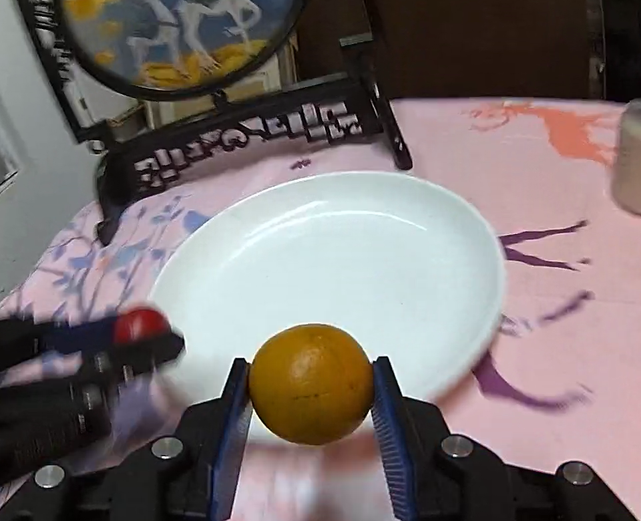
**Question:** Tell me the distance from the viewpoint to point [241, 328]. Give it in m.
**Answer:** 0.292 m or so.

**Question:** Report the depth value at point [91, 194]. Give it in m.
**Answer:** Roughly 1.300 m from the viewpoint.

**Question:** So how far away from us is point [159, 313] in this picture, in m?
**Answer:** It's 0.202 m away.

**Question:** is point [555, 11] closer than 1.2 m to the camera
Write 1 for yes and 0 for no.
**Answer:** 1

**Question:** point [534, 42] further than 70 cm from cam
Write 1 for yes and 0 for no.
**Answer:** 1

